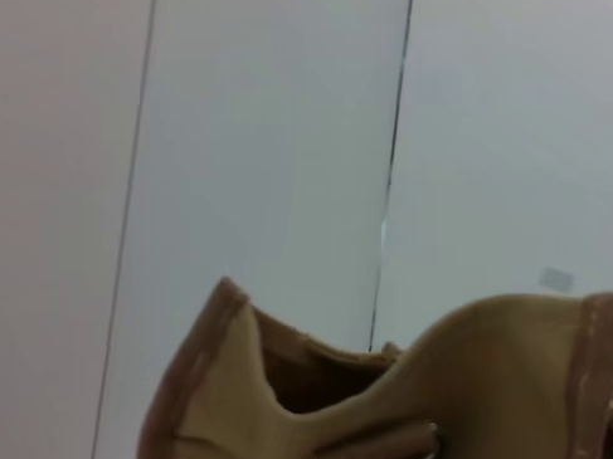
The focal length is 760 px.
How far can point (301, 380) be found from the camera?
23.6 centimetres

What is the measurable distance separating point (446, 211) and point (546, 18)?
226 mm

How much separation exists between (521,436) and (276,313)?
550 mm

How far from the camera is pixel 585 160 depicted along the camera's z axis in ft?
2.565

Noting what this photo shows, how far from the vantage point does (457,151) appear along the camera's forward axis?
33.30 inches

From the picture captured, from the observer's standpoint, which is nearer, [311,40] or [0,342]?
[0,342]

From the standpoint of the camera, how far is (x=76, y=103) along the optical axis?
1.662 feet

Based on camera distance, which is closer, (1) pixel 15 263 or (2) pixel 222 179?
(1) pixel 15 263

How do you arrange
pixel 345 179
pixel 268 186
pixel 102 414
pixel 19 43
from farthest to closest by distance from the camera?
pixel 345 179, pixel 268 186, pixel 102 414, pixel 19 43

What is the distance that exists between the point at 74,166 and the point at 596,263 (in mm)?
512

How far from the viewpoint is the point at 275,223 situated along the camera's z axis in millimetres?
704

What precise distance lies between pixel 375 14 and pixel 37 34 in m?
0.434

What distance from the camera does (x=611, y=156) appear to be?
30.36 inches

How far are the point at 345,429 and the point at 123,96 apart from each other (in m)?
0.400

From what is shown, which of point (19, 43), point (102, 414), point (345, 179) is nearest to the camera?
point (19, 43)

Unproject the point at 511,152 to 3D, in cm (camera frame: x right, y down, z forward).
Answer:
(21.6, -8.1, 81.8)

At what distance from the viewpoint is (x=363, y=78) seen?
814mm

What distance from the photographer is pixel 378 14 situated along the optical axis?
0.827 meters

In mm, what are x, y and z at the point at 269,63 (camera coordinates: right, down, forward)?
(-32, -146, 678)

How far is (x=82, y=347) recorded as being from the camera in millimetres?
534

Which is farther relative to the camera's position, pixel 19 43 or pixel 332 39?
pixel 332 39

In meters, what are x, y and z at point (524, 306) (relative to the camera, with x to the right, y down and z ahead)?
(0.050, 0.018, 0.178)

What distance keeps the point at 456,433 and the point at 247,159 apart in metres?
0.494
